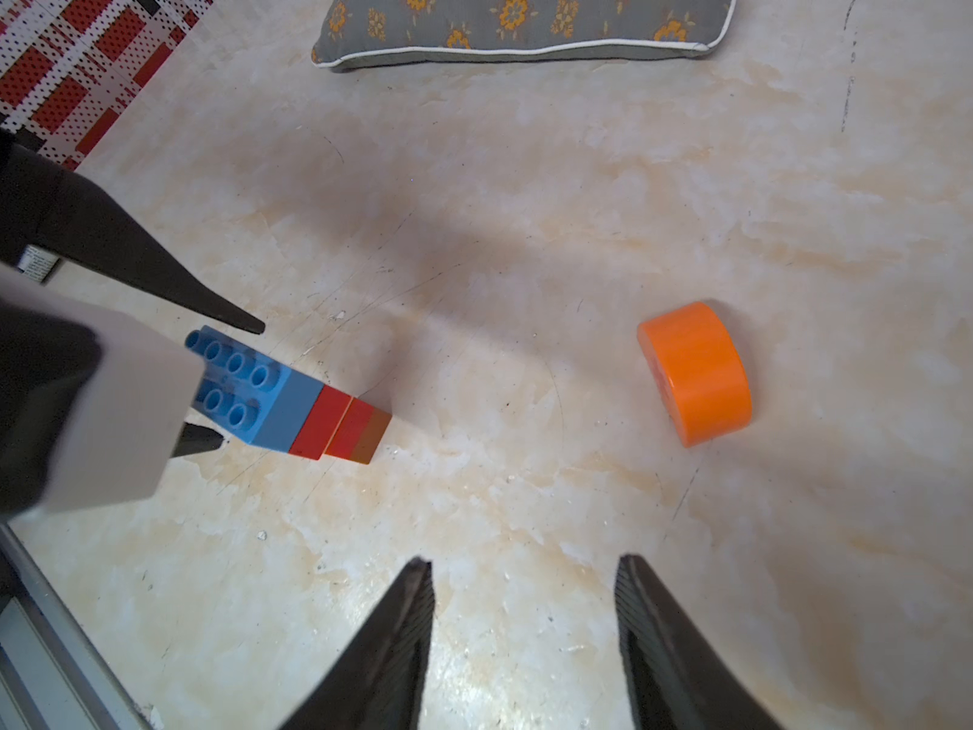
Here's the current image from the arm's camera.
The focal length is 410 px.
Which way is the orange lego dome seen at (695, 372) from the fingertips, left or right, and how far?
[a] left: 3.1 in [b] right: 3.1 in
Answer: b
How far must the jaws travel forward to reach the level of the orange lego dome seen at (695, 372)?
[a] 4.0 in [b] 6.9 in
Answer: a
